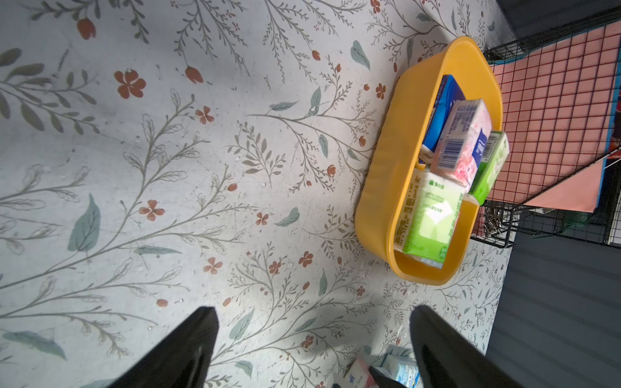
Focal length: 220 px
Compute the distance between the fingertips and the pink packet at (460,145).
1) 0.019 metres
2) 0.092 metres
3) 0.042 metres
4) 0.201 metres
4
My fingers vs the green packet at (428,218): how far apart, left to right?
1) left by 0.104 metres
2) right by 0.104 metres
2
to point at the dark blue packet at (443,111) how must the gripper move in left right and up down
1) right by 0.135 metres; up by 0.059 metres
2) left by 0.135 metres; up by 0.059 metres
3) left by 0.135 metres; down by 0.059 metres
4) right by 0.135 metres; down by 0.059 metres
1
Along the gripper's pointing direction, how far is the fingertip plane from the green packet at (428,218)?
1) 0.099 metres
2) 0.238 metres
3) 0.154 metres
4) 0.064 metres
1
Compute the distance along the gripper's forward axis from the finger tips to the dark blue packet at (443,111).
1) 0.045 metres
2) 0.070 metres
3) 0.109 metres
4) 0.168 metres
4
